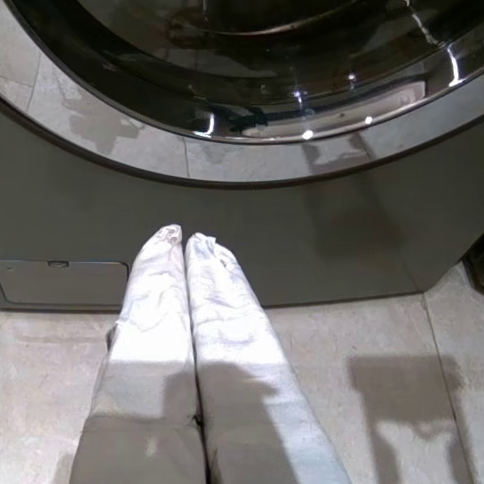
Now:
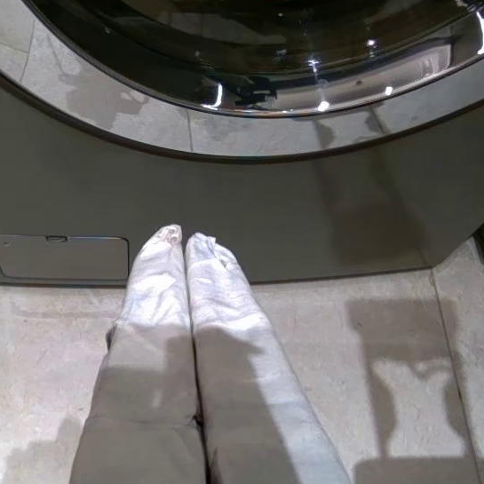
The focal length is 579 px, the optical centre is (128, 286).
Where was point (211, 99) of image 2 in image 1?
[204, 126]
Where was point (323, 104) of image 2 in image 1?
[308, 133]
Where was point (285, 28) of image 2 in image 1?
[273, 63]
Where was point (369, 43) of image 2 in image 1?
[350, 77]
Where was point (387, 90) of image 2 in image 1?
[367, 119]
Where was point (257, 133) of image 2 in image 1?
[250, 159]
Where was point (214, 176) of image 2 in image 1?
[209, 201]
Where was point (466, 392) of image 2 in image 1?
[461, 413]
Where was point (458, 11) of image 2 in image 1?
[430, 48]
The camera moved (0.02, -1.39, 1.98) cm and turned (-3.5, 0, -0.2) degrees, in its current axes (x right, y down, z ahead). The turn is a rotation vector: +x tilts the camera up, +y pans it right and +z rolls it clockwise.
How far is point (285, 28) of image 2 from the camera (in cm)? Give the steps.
Same point in image 1: (273, 63)
Lens distortion: small
Without the rotation = (273, 63) rotated by (3.5, 0, 0.2) degrees = (278, 22)
Disparity in x = 278 - 285 = -7 px, too small to triangulate
Depth ~ 41.5 cm
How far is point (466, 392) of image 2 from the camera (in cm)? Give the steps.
Same point in image 1: (461, 413)
Lens distortion: small
Without the rotation = (461, 413) rotated by (3.5, 0, 0.2) degrees = (457, 378)
Disparity in y = 378 - 392 = -14 px
Pixels from centre = 378 - 286 = 92 px
Depth = (focal length * move down - pixels from centre * move ahead) / disparity = (579 * (-1.39) - 92 * 1.98) / (-14) = (-804.81 - 182.16) / (-14) = -986.97 / (-14) = 70.5 cm
